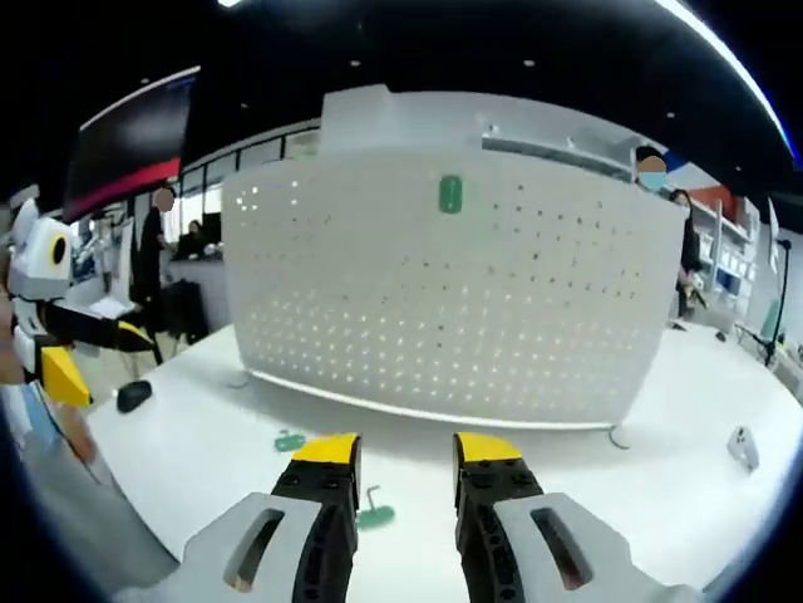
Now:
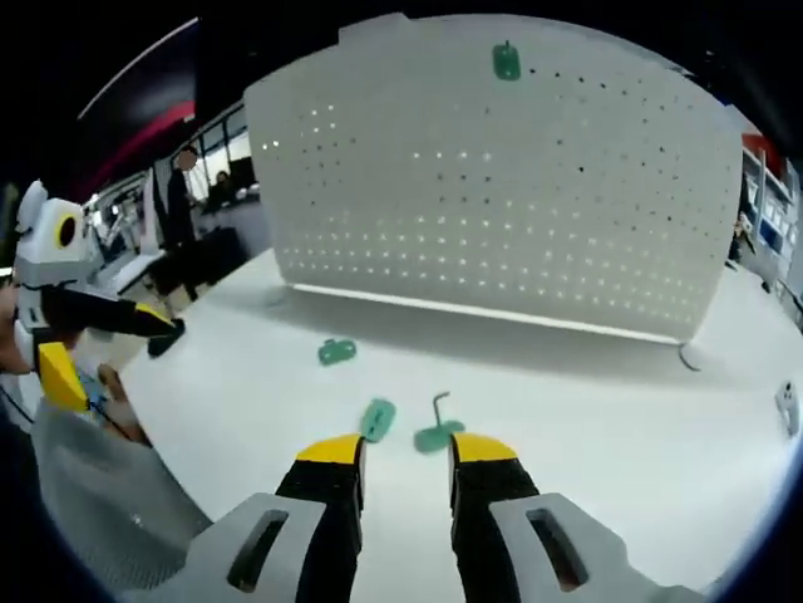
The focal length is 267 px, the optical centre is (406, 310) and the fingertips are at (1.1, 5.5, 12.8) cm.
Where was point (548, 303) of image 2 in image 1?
[486, 399]
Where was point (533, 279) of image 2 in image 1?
[472, 378]
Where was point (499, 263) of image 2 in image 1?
[440, 366]
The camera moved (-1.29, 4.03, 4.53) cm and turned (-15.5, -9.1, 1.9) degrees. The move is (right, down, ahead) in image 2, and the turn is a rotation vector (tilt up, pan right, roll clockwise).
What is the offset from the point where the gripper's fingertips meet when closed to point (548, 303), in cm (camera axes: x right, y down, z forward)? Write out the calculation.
In image 1: (486, 399)
Lens distortion: too large to triangulate
Depth ≈ 30.4 cm
Right of the camera ≈ 18.1 cm
Down from the camera ≈ -0.9 cm
From the fingertips = (right, down, depth) - fingertips = (18.1, -0.9, 30.4) - (1.1, 5.5, 12.8) = (17.0, -6.4, 17.6) cm
Between the fingers? no
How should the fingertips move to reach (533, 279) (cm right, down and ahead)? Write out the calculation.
In image 1: (472, 378)
Lens distortion: too large to triangulate
Depth ≈ 29.4 cm
Right of the camera ≈ 15.4 cm
Down from the camera ≈ -3.8 cm
From the fingertips = (right, down, depth) - fingertips = (15.4, -3.8, 29.4) - (1.1, 5.5, 12.8) = (14.3, -9.3, 16.6) cm
Between the fingers? no
